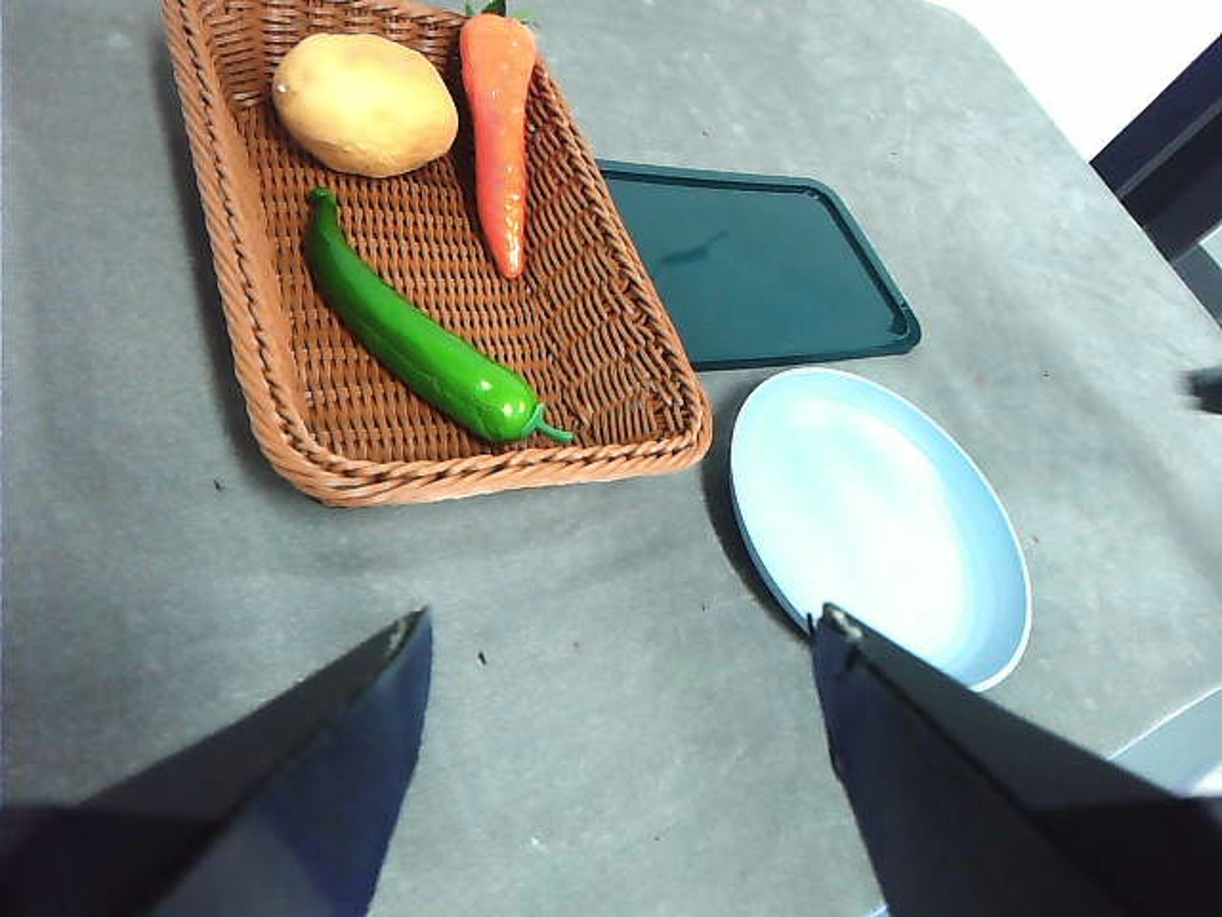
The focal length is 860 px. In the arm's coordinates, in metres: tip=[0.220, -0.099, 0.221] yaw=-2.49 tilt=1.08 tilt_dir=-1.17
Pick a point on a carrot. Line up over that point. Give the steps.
Carrot: at (501, 125)
Spot straight below the gripper: (361, 910)
Offset right in the image: about -0.006 m (measured in the arm's xy plane; from this camera angle, the point appears right of the landing spot)
Offset up in the image: about 0.349 m
Image right, in the arm's axes = (cos(yaw), sin(yaw)) = (cos(-2.49), sin(-2.49)) = (-0.795, -0.606)
Image up, in the arm's axes = (-sin(yaw), cos(yaw)) = (0.606, -0.795)
Move = offset right * image right + offset up * image up = -0.006 * (-0.795, -0.606) + 0.349 * (0.606, -0.795) = (0.216, -0.274) m
Target = tip + move = (0.220, -0.099) + (0.216, -0.274) = (0.436, -0.373) m
Length of the move = sqrt(0.216^2 + (-0.274)^2) = 0.349 m
Lined up already (within 0.02 m)? 0.349 >= 0.02, so no
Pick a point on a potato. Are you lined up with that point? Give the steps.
Potato: at (365, 100)
Spot straight below the gripper: (361, 910)
Offset right in the image: about -0.070 m
Offset up in the image: about 0.317 m
Image right, in the arm's axes = (cos(yaw), sin(yaw)) = (cos(-2.49), sin(-2.49)) = (-0.795, -0.606)
Image up, in the arm's axes = (-sin(yaw), cos(yaw)) = (0.606, -0.795)
Move = offset right * image right + offset up * image up = -0.070 * (-0.795, -0.606) + 0.317 * (0.606, -0.795) = (0.248, -0.210) m
Target = tip + move = (0.220, -0.099) + (0.248, -0.210) = (0.468, -0.309) m
Length of the move = sqrt(0.248^2 + (-0.210)^2) = 0.325 m
Lined up (within 0.02 m)? 0.325 >= 0.02, so no
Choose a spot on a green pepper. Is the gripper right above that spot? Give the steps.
Green pepper: at (411, 344)
Spot straight below the gripper: (361, 910)
Offset right in the image: about -0.026 m (measured in the arm's xy plane; from this camera angle, the point appears right of the landing spot)
Offset up in the image: about 0.205 m
Image right, in the arm's axes = (cos(yaw), sin(yaw)) = (cos(-2.49), sin(-2.49)) = (-0.795, -0.606)
Image up, in the arm's axes = (-sin(yaw), cos(yaw)) = (0.606, -0.795)
Move = offset right * image right + offset up * image up = -0.026 * (-0.795, -0.606) + 0.205 * (0.606, -0.795) = (0.145, -0.147) m
Target = tip + move = (0.220, -0.099) + (0.145, -0.147) = (0.365, -0.246) m
Length of the move = sqrt(0.145^2 + (-0.147)^2) = 0.206 m
Lined up (within 0.02 m)? 0.206 >= 0.02, so no
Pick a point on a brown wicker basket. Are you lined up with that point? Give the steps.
Brown wicker basket: at (231, 325)
Spot straight below the gripper: (361, 910)
Offset right in the image: about -0.089 m
Offset up in the image: about 0.167 m
Image right, in the arm's axes = (cos(yaw), sin(yaw)) = (cos(-2.49), sin(-2.49)) = (-0.795, -0.606)
Image up, in the arm's axes = (-sin(yaw), cos(yaw)) = (0.606, -0.795)
Move = offset right * image right + offset up * image up = -0.089 * (-0.795, -0.606) + 0.167 * (0.606, -0.795) = (0.172, -0.079) m
Target = tip + move = (0.220, -0.099) + (0.172, -0.079) = (0.392, -0.178) m
Length of the move = sqrt(0.172^2 + (-0.079)^2) = 0.189 m
Lined up (within 0.02 m)? 0.189 >= 0.02, so no
